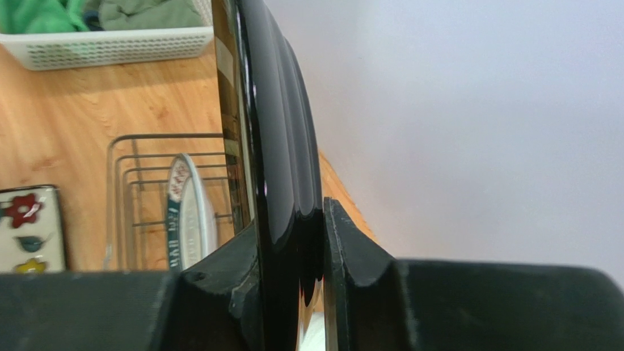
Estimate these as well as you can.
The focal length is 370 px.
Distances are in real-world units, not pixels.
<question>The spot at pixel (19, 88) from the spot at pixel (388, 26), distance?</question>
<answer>53.8 centimetres.</answer>
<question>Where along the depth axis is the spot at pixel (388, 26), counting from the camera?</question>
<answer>48.8 centimetres.</answer>
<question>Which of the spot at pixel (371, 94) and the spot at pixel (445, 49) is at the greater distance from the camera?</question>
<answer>The spot at pixel (371, 94).</answer>
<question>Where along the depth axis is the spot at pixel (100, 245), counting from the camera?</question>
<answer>47.1 centimetres.</answer>
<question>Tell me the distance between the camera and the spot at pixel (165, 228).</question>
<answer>51.2 centimetres.</answer>
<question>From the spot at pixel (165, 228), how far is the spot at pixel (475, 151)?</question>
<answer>42.4 centimetres.</answer>
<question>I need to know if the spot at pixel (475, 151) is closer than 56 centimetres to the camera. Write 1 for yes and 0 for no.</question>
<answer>1</answer>
